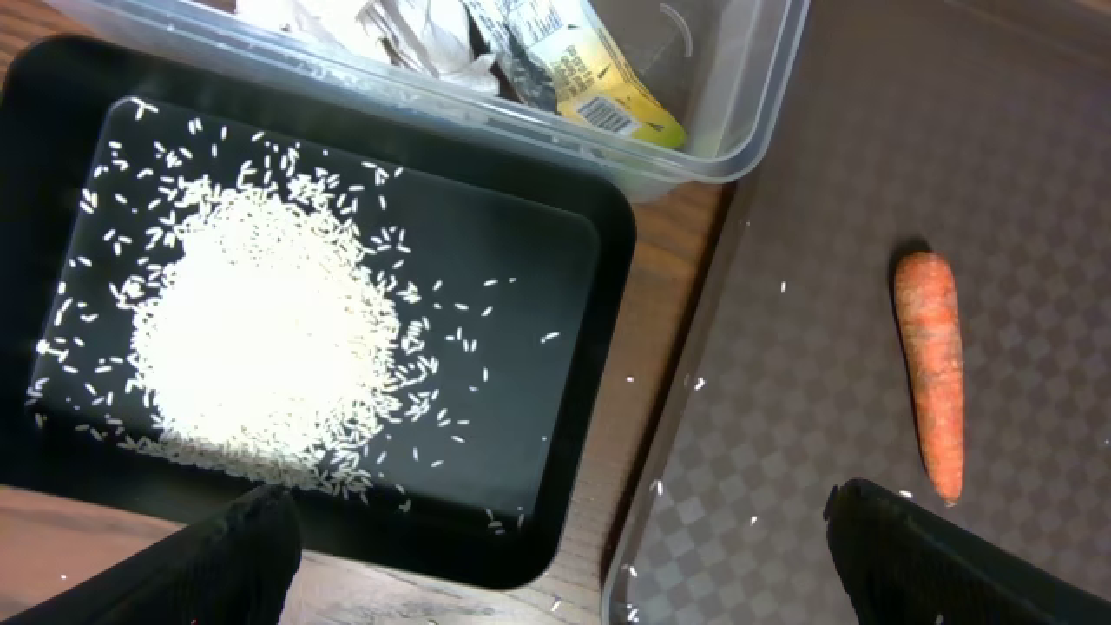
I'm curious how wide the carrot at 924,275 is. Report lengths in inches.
1.0 in
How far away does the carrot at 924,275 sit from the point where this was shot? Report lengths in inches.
11.0 in
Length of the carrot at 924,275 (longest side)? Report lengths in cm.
13.4 cm
